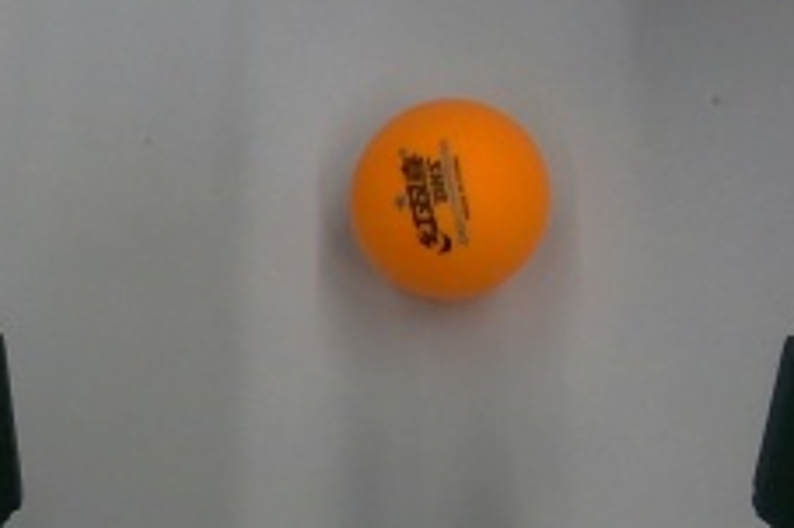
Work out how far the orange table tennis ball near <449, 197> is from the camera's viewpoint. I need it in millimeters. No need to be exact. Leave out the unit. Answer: 141
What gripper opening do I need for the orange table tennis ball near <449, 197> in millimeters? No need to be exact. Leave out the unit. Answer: 38
